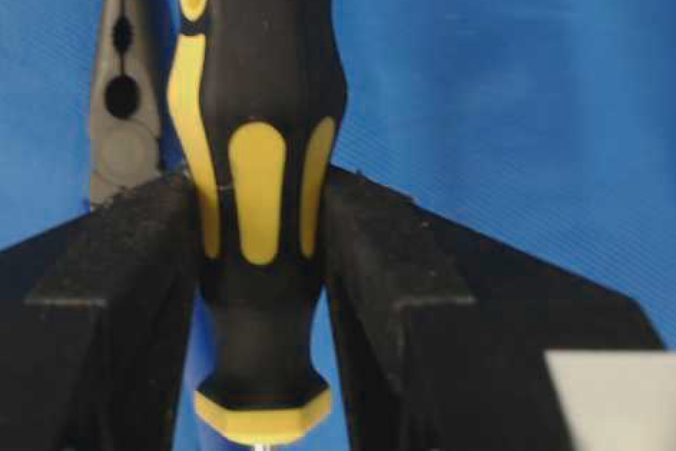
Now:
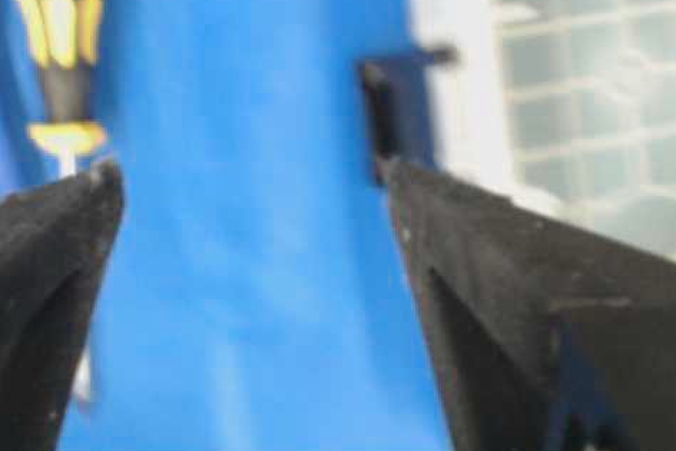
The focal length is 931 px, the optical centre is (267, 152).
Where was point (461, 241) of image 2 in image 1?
on the gripper
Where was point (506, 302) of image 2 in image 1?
on the gripper
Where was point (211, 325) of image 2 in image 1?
out of view
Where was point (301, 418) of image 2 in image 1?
out of view
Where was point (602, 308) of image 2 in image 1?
on the gripper
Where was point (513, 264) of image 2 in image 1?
on the gripper
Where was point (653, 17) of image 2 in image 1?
out of view
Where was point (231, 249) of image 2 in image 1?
hidden
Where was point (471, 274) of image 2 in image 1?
on the gripper
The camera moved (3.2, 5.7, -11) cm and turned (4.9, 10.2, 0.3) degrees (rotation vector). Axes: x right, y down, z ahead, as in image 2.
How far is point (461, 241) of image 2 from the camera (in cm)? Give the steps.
Same point in image 1: it moves with the camera, so can't triangulate
Depth ~ 11.6 cm
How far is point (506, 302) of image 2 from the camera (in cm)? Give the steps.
Same point in image 1: it moves with the camera, so can't triangulate
Depth ~ 10.1 cm
